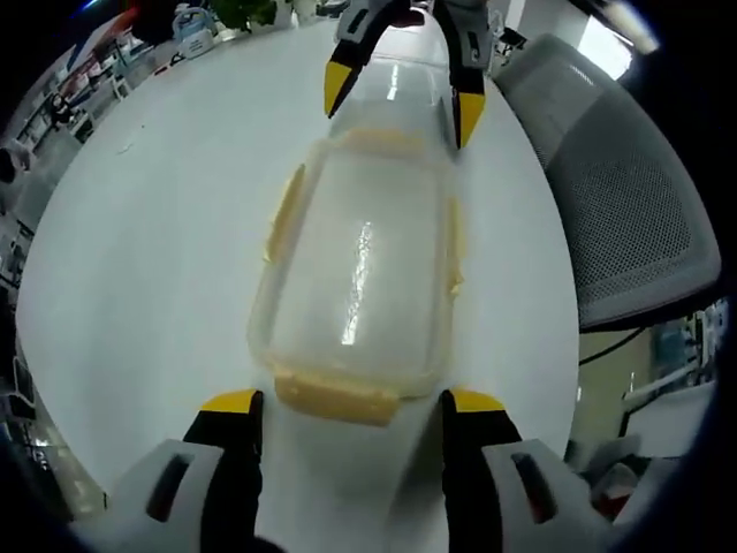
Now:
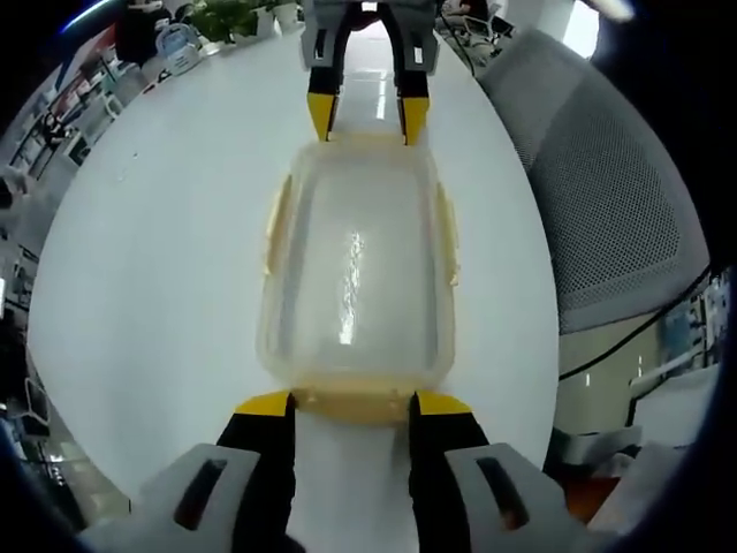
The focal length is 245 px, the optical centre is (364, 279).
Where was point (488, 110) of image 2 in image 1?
[505, 107]
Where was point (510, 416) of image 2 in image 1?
[532, 415]
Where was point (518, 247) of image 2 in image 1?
[539, 236]
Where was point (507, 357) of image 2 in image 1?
[530, 350]
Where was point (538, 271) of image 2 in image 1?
[558, 262]
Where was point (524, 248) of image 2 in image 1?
[544, 238]
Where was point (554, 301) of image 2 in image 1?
[574, 294]
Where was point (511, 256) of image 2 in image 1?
[533, 244]
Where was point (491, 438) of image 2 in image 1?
hidden
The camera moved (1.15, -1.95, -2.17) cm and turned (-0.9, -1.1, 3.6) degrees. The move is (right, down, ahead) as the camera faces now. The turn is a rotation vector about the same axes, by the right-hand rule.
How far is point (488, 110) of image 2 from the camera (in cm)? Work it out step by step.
Match in image 1: (505, 107)
Lens distortion: too large to triangulate
Estimated depth ≈ 25.5 cm
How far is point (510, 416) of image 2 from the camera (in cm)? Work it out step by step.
Match in image 1: (532, 415)
Lens distortion: too large to triangulate
Estimated depth ≈ 13.8 cm
